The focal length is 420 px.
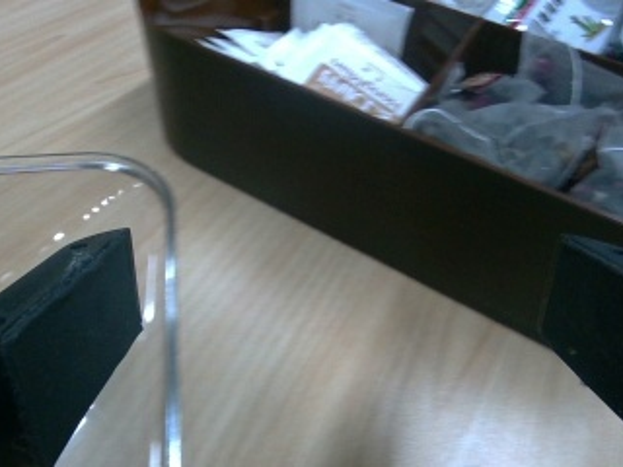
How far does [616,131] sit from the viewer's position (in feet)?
0.495

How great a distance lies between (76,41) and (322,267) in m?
0.220

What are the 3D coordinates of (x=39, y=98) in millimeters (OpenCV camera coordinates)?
(-145, -72, 220)

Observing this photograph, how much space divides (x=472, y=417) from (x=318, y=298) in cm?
6.5

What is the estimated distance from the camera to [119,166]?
19.4 cm

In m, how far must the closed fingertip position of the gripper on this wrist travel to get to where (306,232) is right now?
0.068

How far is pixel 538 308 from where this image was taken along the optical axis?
146 mm

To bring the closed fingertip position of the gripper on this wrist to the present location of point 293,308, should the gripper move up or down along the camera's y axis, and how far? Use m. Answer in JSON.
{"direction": "down", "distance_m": 0.020}

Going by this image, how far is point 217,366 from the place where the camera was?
14.0 centimetres

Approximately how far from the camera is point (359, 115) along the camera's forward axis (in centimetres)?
13.3

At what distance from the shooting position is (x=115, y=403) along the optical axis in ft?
0.424

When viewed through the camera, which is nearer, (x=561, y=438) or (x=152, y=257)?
(x=561, y=438)

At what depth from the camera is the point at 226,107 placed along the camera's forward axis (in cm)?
16.1

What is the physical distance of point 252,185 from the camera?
0.184 m

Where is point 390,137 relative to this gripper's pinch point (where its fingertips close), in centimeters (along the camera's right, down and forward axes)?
(1.8, -3.8, 1.8)

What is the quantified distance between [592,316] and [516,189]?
55mm

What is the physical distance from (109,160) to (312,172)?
102 millimetres

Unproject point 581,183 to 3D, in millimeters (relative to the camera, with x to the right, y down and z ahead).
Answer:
(95, -18, 151)

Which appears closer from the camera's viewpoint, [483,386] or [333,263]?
[483,386]

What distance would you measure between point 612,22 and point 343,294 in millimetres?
219

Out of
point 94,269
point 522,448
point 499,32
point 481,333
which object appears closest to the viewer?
point 94,269

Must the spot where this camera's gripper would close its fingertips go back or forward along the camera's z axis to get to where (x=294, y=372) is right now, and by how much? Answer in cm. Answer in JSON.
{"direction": "forward", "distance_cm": 2.8}

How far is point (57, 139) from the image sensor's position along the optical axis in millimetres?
201

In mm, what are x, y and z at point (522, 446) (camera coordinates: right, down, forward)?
(67, 68, 135)

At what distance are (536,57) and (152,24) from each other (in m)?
0.168

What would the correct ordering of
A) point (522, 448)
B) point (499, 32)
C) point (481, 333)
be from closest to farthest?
point (522, 448) → point (481, 333) → point (499, 32)

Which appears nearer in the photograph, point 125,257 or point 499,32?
point 125,257
